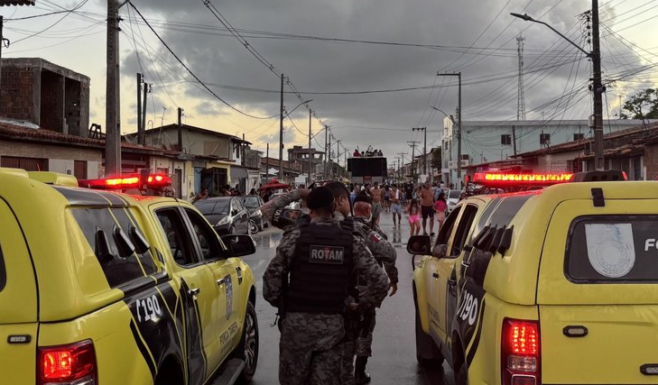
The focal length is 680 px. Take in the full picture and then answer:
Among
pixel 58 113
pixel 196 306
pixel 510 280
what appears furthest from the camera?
pixel 58 113

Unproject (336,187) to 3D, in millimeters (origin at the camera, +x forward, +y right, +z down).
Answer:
(5560, 60, -39)

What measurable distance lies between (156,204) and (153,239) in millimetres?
513

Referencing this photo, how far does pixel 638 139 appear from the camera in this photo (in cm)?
2666

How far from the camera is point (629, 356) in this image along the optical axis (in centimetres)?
312

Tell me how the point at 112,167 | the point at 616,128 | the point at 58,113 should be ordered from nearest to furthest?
the point at 112,167, the point at 58,113, the point at 616,128

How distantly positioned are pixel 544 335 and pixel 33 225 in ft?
7.44

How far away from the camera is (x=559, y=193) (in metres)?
3.36

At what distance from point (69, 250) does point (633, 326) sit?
2.53 metres

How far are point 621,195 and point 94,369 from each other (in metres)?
2.55

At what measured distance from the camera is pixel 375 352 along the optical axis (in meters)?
7.77

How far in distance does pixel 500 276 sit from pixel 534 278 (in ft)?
0.90

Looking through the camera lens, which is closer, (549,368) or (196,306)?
(549,368)

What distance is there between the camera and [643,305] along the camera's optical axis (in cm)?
317

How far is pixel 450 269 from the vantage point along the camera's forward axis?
550 centimetres

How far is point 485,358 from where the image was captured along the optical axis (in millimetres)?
3458

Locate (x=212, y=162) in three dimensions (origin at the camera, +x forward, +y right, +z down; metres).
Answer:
(50.26, -8.56, -2.21)

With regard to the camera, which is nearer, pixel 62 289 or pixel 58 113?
pixel 62 289

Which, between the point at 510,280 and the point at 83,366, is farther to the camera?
the point at 510,280

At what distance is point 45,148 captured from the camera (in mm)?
23233

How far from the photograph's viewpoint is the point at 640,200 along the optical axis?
3338 millimetres

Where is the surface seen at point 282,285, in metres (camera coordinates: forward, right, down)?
(4.45, -0.30, 0.60)

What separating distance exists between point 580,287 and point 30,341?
2.38m
